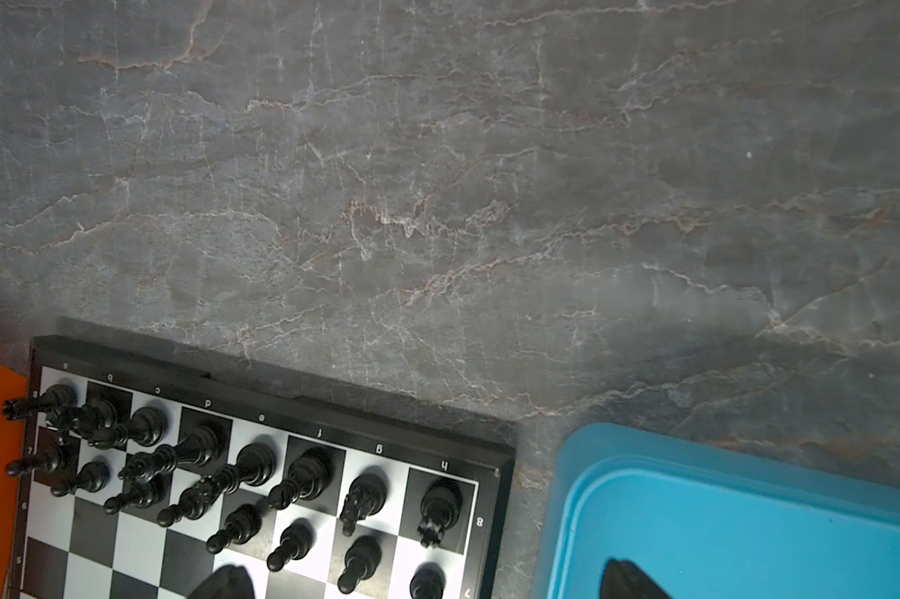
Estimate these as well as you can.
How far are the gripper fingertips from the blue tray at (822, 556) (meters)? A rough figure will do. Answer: 0.19 meters
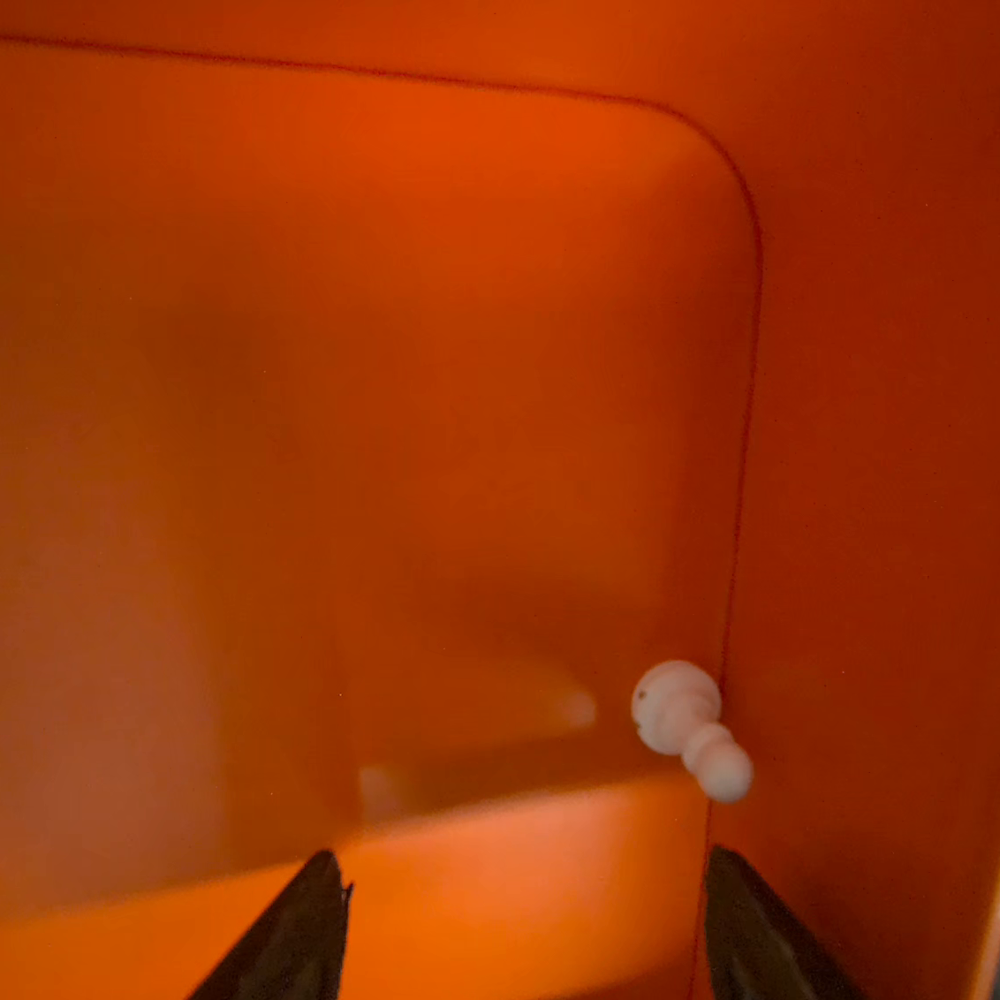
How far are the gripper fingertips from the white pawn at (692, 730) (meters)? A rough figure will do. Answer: 0.03 meters
